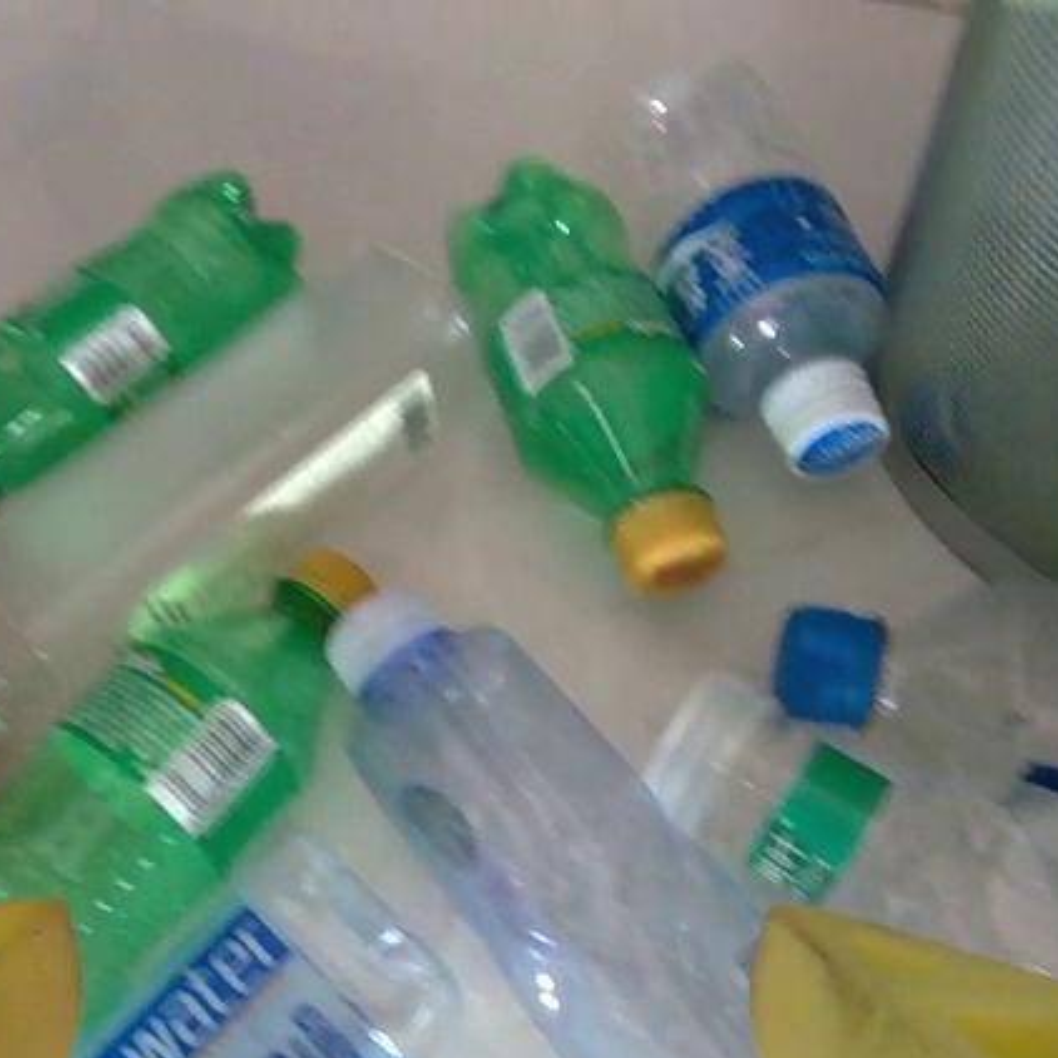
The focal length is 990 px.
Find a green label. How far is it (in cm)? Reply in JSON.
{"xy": [806, 846], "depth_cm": 22.0}
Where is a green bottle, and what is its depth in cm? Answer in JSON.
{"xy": [600, 387], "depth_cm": 27.9}
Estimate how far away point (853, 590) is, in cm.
29.8
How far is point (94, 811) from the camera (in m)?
0.23
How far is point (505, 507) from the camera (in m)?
0.33
